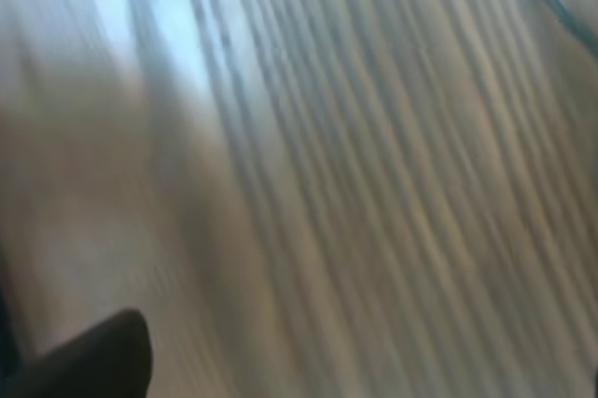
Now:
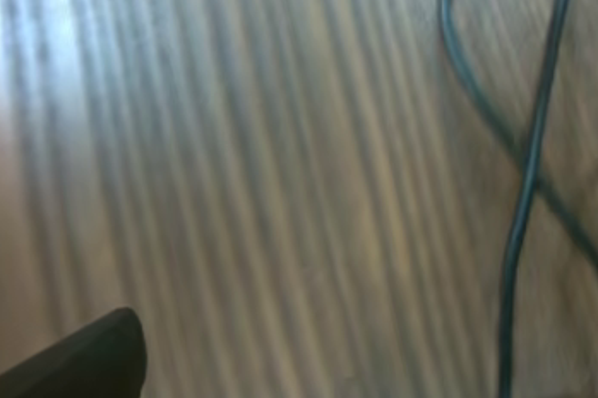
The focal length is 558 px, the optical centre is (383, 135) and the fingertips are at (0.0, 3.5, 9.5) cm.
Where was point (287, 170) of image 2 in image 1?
[417, 99]
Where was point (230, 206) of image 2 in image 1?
[377, 134]
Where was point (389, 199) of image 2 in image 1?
[502, 111]
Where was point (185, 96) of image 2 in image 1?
[333, 54]
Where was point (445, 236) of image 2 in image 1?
[552, 136]
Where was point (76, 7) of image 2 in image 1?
[244, 3]
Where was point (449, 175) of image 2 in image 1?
[550, 86]
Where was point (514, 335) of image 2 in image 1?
out of view
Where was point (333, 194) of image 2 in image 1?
[456, 113]
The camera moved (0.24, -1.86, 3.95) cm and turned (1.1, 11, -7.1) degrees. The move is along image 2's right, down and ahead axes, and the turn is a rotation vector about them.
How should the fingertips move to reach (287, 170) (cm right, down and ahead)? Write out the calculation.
Same point in image 1: (417, 99)
Lens distortion: small
With the camera's turn undone = (417, 99) rotated by (-1.1, -11, 7.1) degrees = (313, 107)
Parallax in y = 107 - 170 = -63 px
Pixels from centre = 107 - 135 = -28 px
Depth = (focal length × move down - pixels from centre × move ahead) / parallax = (558 × (-1.86) - (-28) × 3.95) / (-63) = (-1037.88 - (-110.6)) / (-63) = -927.28 / (-63) = 14.7 cm
Right of the camera = (x - centre x) × depth / focal length = (287 - 383) × 14.7 / 558 = -2.5 cm
Down from the camera = (y - centre y) × depth / focal length = (170 - 135) × 14.7 / 558 = 0.9 cm
From the fingertips = (right, down, depth) - fingertips = (-2.5, 0.9, 14.7) - (0.0, 3.5, 9.5) = (-2.5, -2.6, 5.2) cm
Is that point where the fingertips would close? no
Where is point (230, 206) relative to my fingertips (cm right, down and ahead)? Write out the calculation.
Same point in image 1: (377, 134)
Lens distortion: small
With the camera's turn undone = (377, 134) rotated by (-1.1, -11, 7.1) degrees = (268, 137)
Parallax in y = 137 - 206 = -69 px
Pixels from centre = 137 - 135 = 2 px
Depth = (focal length × move down - pixels from centre × move ahead) / parallax = (558 × (-1.86) - 2 × 3.95) / (-69) = (-1037.88 - 7.9) / (-69) = -1045.78 / (-69) = 15.2 cm
Right of the camera = (x - centre x) × depth / focal length = (230 - 383) × 15.2 / 558 = -4.2 cm
Down from the camera = (y - centre y) × depth / focal length = (206 - 135) × 15.2 / 558 = 1.9 cm
From the fingertips = (right, down, depth) - fingertips = (-4.2, 1.9, 15.2) - (0.0, 3.5, 9.5) = (-4.2, -1.6, 5.7) cm
Is that point where the fingertips would close? no
